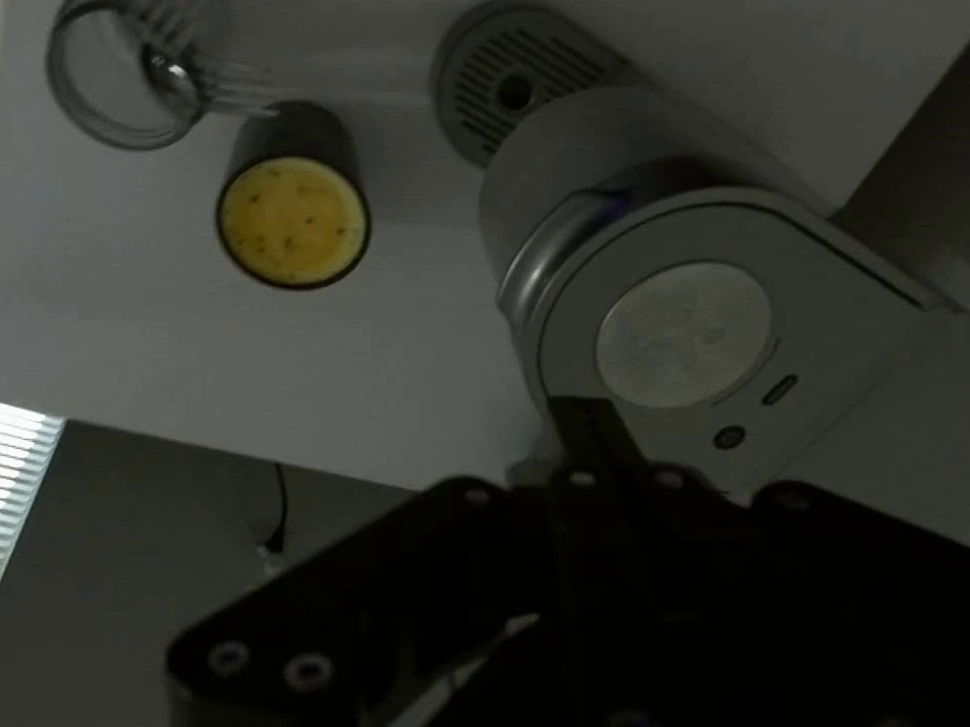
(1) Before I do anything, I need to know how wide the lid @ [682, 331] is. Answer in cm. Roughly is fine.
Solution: 6 cm
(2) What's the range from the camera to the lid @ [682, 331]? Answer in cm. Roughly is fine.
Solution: 26 cm
